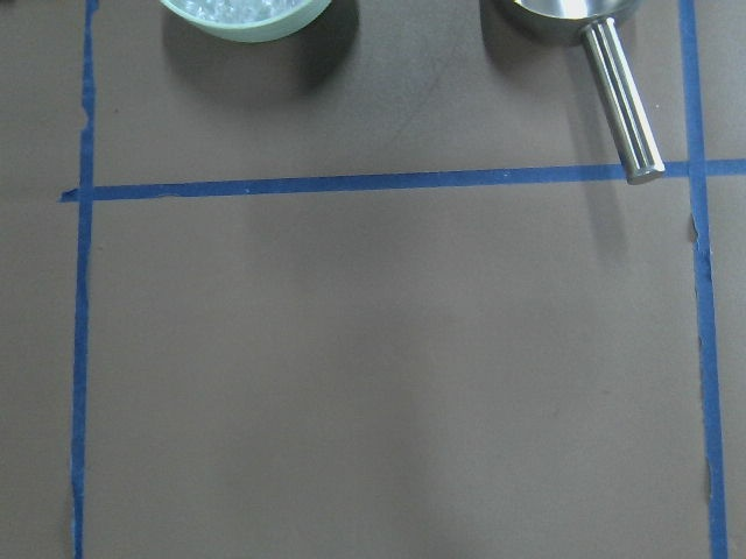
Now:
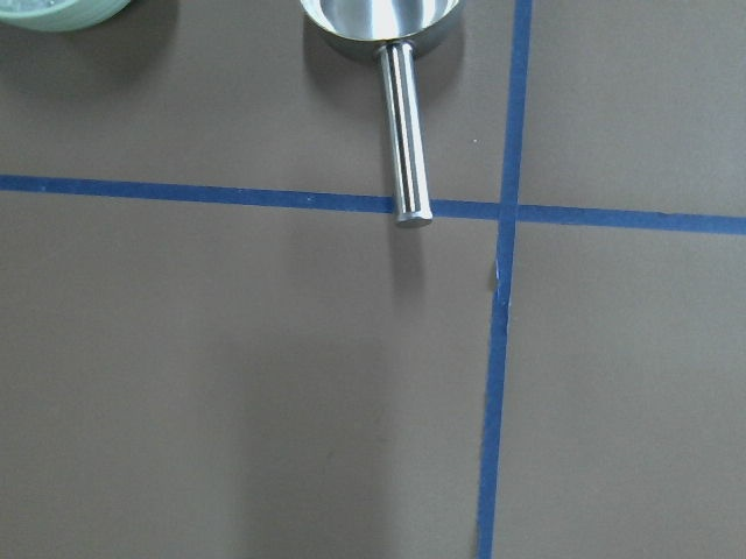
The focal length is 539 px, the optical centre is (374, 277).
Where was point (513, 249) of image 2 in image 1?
[706, 202]
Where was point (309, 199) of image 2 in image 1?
[505, 175]
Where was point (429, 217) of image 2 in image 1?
[663, 169]
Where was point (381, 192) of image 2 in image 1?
[575, 162]
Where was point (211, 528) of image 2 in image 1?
[448, 495]
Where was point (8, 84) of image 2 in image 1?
[202, 98]
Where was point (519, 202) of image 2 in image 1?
[706, 158]
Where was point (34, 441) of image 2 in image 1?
[263, 431]
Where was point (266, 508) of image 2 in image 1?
[499, 470]
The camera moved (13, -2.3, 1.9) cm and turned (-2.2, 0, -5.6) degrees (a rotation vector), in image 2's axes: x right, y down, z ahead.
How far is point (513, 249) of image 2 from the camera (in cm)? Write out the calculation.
Same point in image 1: (706, 202)
Lens distortion: small
With the camera's turn undone = (706, 202) rotated by (2.2, 0, 5.6) degrees = (714, 214)
Parallax in x = 714 - 513 = 201 px
Pixels from centre = 714 - 374 = 340 px
Depth = (focal length · move right - pixels from centre · move ahead) / parallax = (539 · 13 - 340 · 1.9) / 201 = (7007 - 646) / 201 = 6361 / 201 = 31.6 cm
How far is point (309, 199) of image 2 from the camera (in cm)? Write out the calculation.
Same point in image 1: (505, 175)
Lens distortion: small
With the camera's turn undone = (505, 175) rotated by (2.2, 0, 5.6) degrees = (516, 167)
Parallax in x = 516 - 309 = 207 px
Pixels from centre = 516 - 374 = 142 px
Depth = (focal length · move right - pixels from centre · move ahead) / parallax = (539 · 13 - 142 · 1.9) / 207 = (7007 - 269.8) / 207 = 6737.2 / 207 = 32.5 cm
